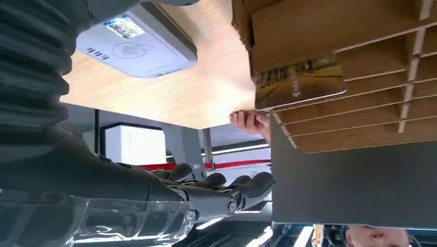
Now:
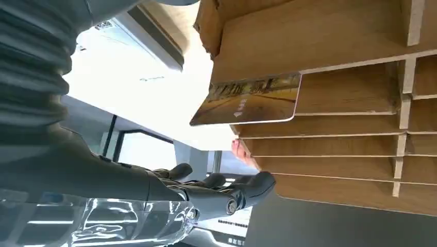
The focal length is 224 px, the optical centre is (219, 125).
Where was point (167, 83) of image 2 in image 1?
[176, 73]
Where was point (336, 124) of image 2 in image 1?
[355, 85]
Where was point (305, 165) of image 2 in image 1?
[327, 123]
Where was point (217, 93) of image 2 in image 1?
[264, 79]
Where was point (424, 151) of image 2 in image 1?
[425, 93]
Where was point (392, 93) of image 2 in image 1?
[403, 54]
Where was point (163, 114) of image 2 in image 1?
[167, 102]
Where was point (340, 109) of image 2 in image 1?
[362, 74]
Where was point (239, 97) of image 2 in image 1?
[289, 79]
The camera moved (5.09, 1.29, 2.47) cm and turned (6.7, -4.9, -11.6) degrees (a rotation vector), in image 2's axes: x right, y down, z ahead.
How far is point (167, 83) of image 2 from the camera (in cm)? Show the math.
In image 1: (176, 73)
Lens distortion: small
With the camera's turn undone = (176, 73) rotated by (-6.7, 4.9, 11.6) degrees = (205, 95)
Disparity in x = 205 - 167 = 38 px
Pixels from centre = 205 - 219 = -14 px
Depth = (focal length * move right - pixels from centre * move ahead) / disparity = (224 * 5.09 - (-14) * 2.47) / 38 = (1140.16 - (-34.58)) / 38 = 1174.74 / 38 = 30.9 cm
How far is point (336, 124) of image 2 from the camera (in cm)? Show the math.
In image 1: (355, 85)
Lens distortion: small
With the camera's turn undone = (355, 85) rotated by (-6.7, 4.9, 11.6) degrees = (385, 141)
Disparity in x = 385 - 336 = 49 px
Pixels from centre = 385 - 219 = 166 px
Depth = (focal length * move right - pixels from centre * move ahead) / disparity = (224 * 5.09 - 166 * 2.47) / 49 = (1140.16 - 410.02) / 49 = 730.14 / 49 = 14.9 cm
